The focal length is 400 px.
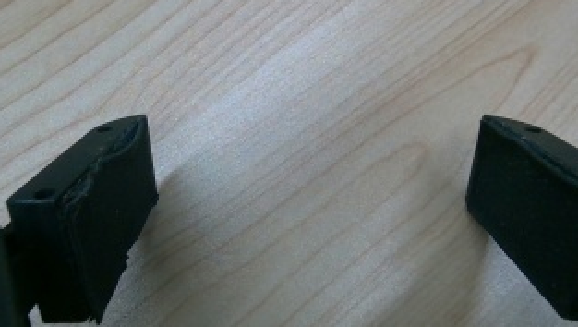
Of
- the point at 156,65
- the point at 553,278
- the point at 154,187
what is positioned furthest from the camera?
the point at 156,65

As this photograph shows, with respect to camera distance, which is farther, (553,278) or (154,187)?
(154,187)

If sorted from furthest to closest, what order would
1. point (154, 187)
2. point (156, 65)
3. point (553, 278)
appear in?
point (156, 65) → point (154, 187) → point (553, 278)

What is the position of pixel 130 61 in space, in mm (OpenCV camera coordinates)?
(-47, -30, 116)

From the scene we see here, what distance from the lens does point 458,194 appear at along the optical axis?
10.3 cm

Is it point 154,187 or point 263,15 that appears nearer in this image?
point 154,187

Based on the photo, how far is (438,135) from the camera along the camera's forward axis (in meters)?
0.109

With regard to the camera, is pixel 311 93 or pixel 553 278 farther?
pixel 311 93

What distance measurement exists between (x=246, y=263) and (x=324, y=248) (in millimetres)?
19

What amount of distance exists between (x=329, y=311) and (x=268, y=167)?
38 millimetres

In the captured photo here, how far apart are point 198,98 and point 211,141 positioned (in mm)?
14

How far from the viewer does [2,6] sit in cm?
12.4

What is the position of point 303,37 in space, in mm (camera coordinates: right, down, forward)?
(5, -38, 120)

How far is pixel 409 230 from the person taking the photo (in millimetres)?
100

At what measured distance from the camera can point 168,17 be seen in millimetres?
123

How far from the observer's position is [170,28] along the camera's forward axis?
0.397 ft

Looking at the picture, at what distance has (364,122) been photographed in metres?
0.110

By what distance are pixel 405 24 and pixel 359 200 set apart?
59 mm

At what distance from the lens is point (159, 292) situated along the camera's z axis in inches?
3.68

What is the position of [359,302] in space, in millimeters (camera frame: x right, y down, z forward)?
(16, 32, 93)

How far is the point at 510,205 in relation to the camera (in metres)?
0.078

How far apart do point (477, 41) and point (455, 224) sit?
2.31 inches

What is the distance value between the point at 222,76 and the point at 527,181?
8.0 centimetres
